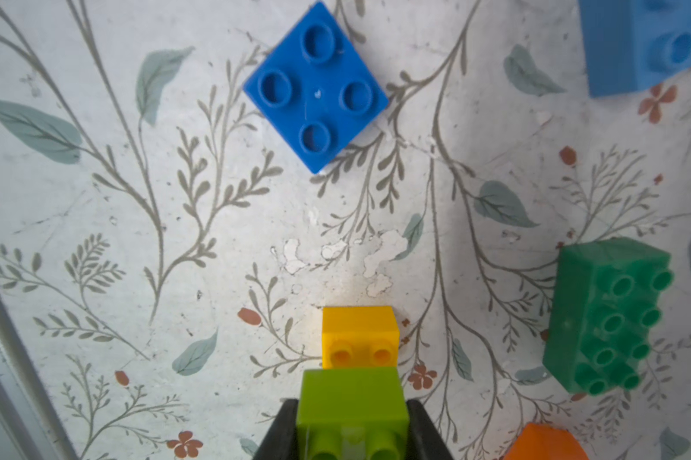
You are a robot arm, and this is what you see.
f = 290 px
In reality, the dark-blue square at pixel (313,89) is 3.2 centimeters wide.
